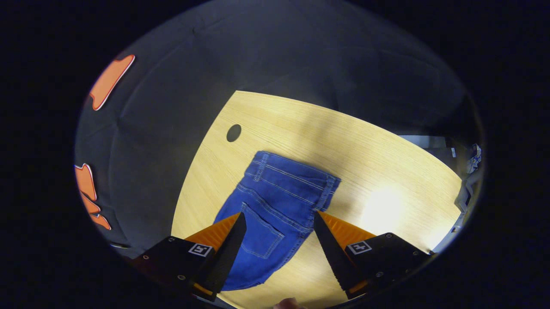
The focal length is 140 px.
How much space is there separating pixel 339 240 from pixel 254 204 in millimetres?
185

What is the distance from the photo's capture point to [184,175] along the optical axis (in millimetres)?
385

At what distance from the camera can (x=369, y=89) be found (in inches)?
16.53

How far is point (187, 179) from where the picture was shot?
39.3 centimetres

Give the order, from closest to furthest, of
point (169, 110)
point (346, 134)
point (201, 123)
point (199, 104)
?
point (346, 134)
point (169, 110)
point (199, 104)
point (201, 123)

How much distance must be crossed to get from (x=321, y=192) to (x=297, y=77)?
444 mm

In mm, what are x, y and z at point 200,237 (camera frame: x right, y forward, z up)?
(-59, 80, -72)

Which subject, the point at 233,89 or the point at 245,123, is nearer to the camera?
the point at 245,123

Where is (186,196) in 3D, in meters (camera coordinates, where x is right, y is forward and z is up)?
(-0.301, 0.375, -0.148)

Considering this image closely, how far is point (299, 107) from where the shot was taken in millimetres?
264

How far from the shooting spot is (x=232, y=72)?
313mm

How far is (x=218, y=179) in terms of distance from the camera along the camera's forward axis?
1.031 ft

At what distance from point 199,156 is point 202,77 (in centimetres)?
26.7

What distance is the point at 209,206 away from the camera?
30.7cm

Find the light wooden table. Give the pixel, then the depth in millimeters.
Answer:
(365, 145), 186 millimeters

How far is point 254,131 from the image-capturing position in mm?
301

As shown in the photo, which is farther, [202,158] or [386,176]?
[202,158]

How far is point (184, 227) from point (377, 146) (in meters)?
0.604
